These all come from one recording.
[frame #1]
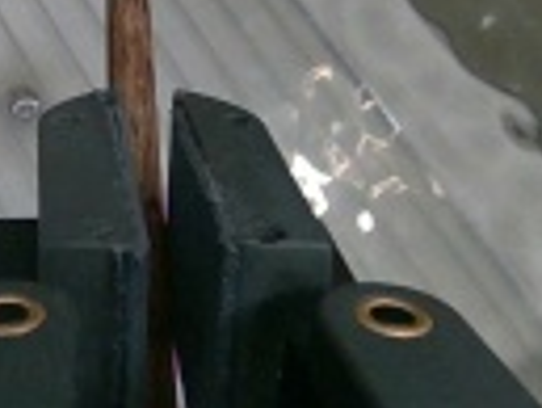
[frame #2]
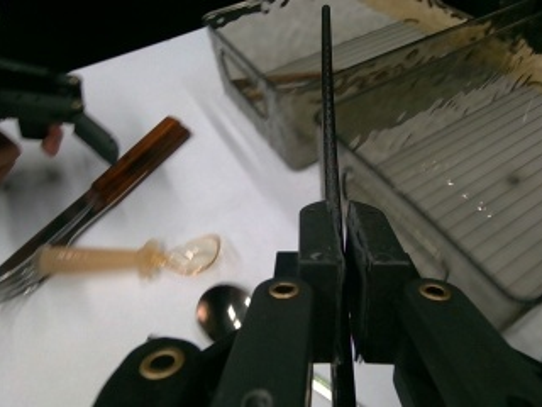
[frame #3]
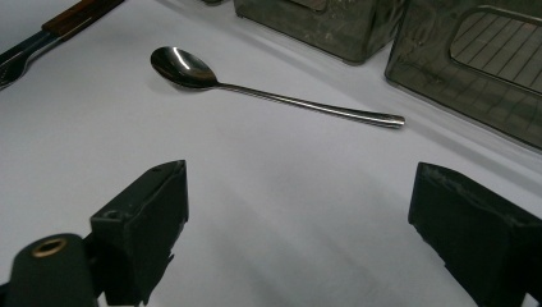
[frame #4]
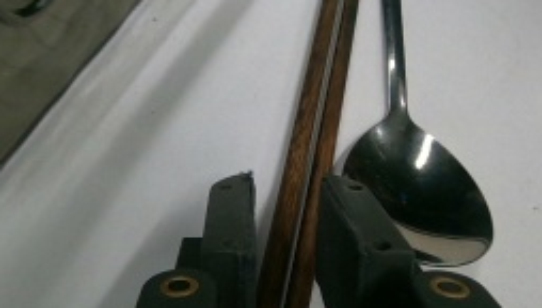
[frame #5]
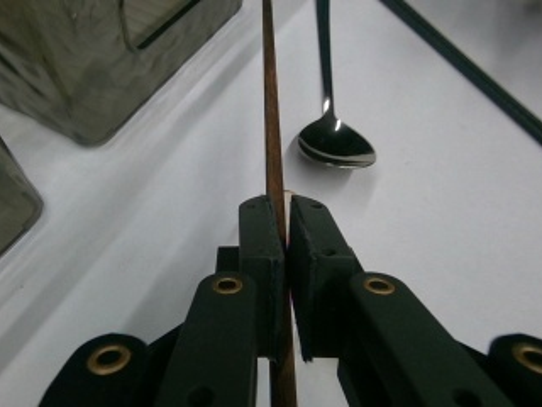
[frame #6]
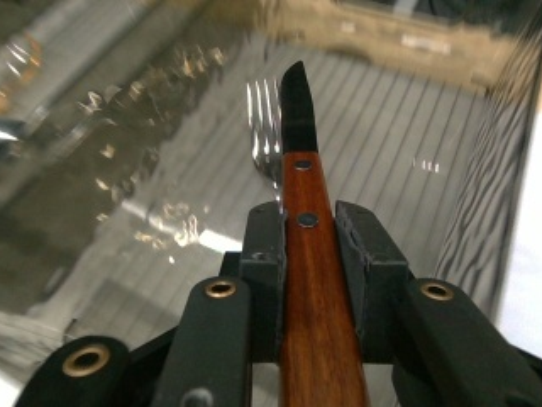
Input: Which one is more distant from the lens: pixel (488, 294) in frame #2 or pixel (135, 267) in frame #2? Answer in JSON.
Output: {"result": "pixel (135, 267) in frame #2"}
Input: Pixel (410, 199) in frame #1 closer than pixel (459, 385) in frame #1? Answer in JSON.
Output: {"result": false}
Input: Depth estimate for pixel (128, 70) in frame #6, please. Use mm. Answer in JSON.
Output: {"result_mm": 166}
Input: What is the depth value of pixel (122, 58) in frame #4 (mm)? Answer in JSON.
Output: {"result_mm": 136}
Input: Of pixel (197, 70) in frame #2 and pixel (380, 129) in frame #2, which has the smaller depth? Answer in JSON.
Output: {"result": "pixel (380, 129) in frame #2"}
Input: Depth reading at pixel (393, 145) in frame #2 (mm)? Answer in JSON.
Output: {"result_mm": 287}
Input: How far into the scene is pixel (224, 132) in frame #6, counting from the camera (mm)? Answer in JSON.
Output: {"result_mm": 232}
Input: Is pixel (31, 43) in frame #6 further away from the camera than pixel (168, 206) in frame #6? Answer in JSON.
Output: {"result": true}
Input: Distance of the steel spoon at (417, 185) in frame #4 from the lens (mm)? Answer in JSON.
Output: {"result_mm": 110}
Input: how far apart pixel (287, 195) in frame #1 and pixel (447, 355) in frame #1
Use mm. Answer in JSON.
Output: {"result_mm": 21}
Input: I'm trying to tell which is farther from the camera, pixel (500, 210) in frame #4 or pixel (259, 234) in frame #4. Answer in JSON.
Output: {"result": "pixel (500, 210) in frame #4"}
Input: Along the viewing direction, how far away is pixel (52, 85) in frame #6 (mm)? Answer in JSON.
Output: {"result_mm": 259}
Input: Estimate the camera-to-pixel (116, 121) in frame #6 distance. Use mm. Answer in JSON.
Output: {"result_mm": 168}
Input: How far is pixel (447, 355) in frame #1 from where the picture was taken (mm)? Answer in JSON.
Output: {"result_mm": 71}
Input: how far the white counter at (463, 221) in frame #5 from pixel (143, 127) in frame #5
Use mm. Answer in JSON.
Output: {"result_mm": 160}
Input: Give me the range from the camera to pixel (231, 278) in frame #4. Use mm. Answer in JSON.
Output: {"result_mm": 72}
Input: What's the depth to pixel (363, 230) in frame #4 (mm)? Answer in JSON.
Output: {"result_mm": 77}
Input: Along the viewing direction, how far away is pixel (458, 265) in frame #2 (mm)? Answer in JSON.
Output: {"result_mm": 159}
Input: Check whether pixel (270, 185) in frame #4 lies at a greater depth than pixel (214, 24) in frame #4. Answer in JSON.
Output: {"result": false}
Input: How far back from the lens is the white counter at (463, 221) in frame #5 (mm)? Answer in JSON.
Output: {"result_mm": 178}
